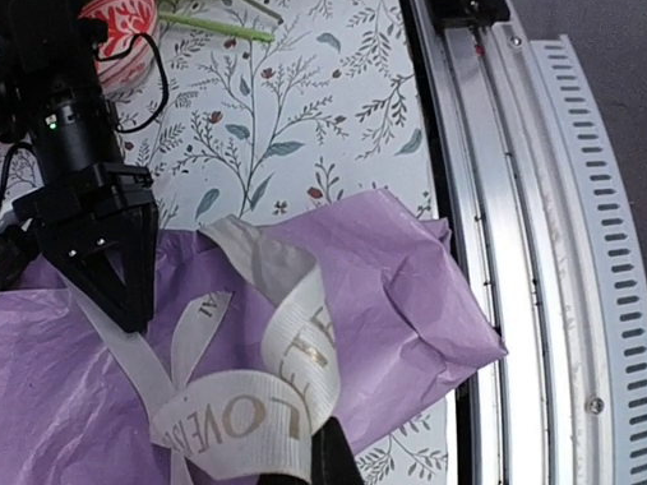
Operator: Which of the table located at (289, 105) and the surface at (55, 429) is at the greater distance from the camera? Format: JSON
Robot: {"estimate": "table located at (289, 105)"}
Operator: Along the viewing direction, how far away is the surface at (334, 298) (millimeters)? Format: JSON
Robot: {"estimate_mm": 231}
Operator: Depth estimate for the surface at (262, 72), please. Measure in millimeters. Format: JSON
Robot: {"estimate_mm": 335}
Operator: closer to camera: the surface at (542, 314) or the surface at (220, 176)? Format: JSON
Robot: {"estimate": "surface at (542, 314)"}
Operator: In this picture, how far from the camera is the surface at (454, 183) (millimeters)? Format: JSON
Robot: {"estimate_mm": 281}
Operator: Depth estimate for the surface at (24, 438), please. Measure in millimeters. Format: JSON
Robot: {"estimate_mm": 221}
